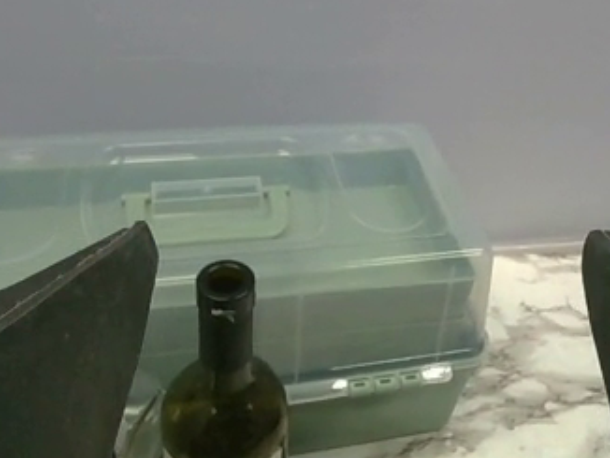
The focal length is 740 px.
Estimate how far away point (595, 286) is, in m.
0.140
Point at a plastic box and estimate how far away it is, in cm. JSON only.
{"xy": [360, 240], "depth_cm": 52.8}
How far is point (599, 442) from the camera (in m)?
0.658
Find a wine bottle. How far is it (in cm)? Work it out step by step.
Pixel: (227, 399)
Endpoints: (161, 428), (287, 428)
Span in pixels = 287 - 161 = 126 px
Real span ≈ 6.9 cm
Distance from the camera = focal length × real span / span in pixels = 740 × 6.9 / 126 = 40.5 cm
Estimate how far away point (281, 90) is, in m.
0.694
